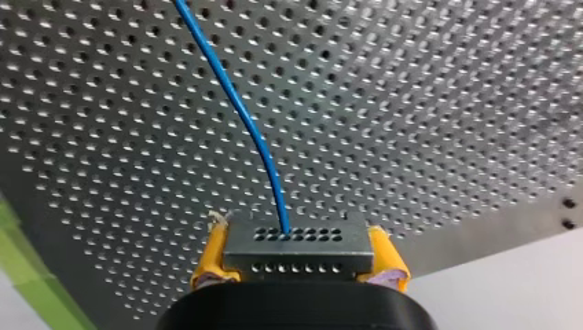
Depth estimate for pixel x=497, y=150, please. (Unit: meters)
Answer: roughly 0.397 m
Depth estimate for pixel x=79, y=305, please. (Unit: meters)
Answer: roughly 0.441 m
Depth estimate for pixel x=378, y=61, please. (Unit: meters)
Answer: roughly 0.346 m
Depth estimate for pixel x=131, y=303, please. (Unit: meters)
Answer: roughly 0.446 m
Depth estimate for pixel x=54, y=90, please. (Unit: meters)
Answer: roughly 0.328 m
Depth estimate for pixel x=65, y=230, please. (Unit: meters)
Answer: roughly 0.393 m
